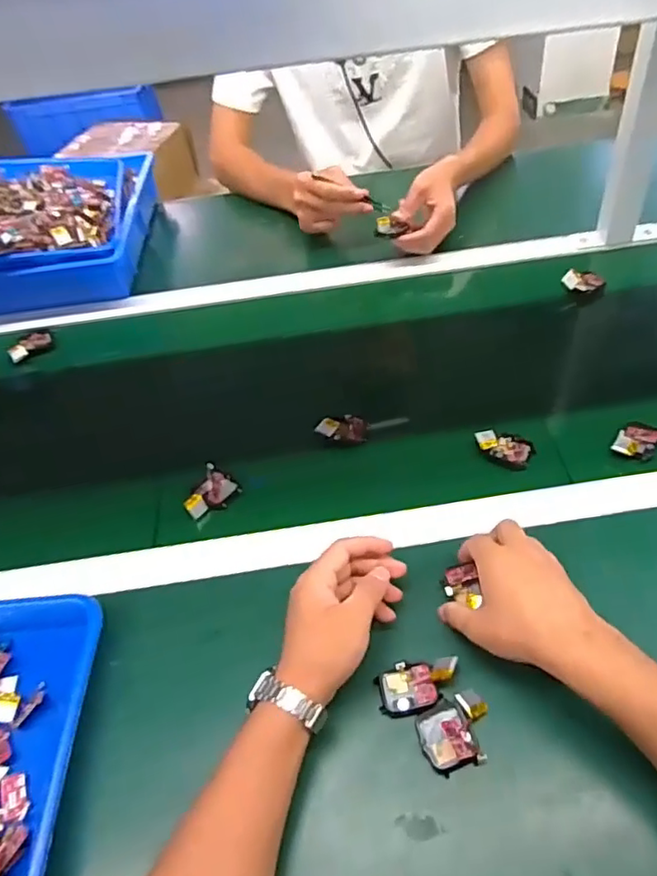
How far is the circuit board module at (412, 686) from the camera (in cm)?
45.9
